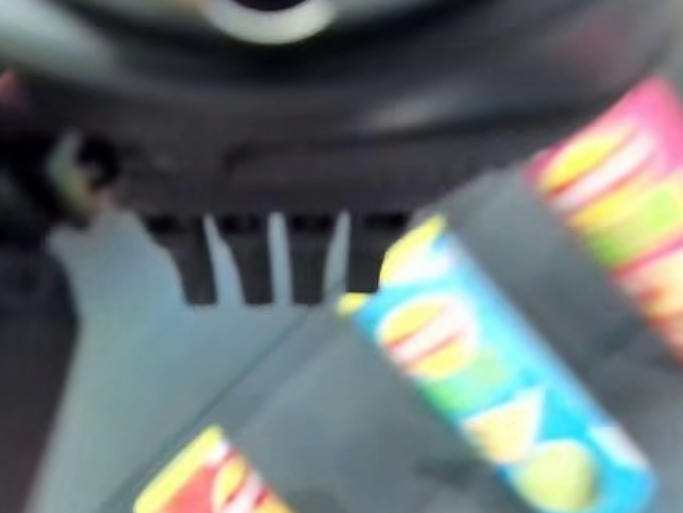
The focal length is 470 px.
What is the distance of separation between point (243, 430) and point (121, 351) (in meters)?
0.138

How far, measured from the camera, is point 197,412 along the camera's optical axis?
0.418m

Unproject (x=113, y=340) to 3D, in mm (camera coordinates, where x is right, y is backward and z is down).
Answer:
(-215, -419, 78)

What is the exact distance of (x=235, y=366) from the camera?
1.388 feet

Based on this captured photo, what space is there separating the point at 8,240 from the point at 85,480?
0.455m

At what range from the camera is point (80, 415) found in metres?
0.412

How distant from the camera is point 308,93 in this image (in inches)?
2.01

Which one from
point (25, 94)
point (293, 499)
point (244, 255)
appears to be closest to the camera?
point (25, 94)

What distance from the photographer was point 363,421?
0.425m

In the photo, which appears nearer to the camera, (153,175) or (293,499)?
(153,175)

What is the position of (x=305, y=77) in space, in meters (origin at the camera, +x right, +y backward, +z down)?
(-0.004, -0.050, -0.018)

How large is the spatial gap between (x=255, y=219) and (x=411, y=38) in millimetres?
55

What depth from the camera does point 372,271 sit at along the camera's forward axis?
0.395 ft

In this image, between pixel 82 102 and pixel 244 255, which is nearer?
pixel 82 102

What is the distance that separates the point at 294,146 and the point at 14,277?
0.043 meters

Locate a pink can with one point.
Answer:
(657, 232)

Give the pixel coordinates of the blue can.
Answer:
(499, 394)

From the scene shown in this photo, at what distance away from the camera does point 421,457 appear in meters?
0.425

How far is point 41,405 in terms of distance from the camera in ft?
0.236
